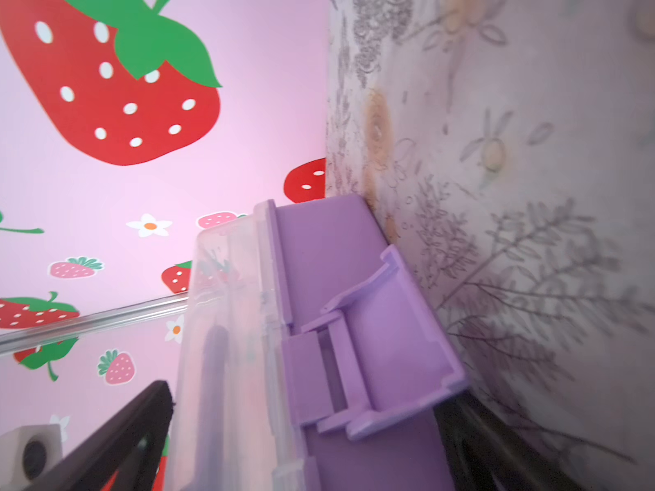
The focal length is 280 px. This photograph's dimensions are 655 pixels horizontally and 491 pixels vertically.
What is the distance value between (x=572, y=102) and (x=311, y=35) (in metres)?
0.25

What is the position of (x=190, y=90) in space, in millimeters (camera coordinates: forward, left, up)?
(261, 138, 146)

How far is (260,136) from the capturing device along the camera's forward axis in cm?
33.0

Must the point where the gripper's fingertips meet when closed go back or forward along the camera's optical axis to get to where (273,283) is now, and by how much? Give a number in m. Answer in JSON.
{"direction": "forward", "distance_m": 0.047}

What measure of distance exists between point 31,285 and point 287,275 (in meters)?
0.62

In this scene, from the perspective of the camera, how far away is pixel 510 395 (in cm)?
9.6

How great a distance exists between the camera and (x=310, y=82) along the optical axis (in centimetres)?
28.4

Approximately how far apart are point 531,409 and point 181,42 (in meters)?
0.31

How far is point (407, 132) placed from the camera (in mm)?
125

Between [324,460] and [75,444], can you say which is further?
[75,444]

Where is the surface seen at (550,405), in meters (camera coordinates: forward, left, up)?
(0.081, -0.060, -0.040)

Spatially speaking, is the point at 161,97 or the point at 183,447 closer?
the point at 183,447

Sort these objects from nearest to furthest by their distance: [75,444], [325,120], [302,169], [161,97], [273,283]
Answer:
1. [273,283]
2. [161,97]
3. [325,120]
4. [302,169]
5. [75,444]

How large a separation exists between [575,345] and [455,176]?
5.5 cm

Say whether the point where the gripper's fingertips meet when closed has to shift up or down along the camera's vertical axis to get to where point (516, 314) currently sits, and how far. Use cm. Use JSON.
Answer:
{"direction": "up", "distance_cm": 3.0}

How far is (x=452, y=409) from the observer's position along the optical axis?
90mm

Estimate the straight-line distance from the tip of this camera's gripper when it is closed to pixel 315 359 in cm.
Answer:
1.5

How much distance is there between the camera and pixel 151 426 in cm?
8.0

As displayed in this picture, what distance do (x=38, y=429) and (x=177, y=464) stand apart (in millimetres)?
124

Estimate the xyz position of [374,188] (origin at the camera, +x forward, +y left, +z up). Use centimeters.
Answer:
(18.1, -3.0, 3.5)

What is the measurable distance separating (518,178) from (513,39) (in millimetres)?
30

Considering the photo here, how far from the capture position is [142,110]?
265mm

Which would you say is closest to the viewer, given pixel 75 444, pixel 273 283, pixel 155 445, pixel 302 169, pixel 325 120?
pixel 155 445

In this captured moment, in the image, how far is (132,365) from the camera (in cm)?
60.5

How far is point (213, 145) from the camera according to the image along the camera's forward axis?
32.5cm

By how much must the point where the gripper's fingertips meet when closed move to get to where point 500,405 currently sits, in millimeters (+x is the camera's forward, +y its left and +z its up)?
(8, -69, -4)

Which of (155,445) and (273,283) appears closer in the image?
(155,445)
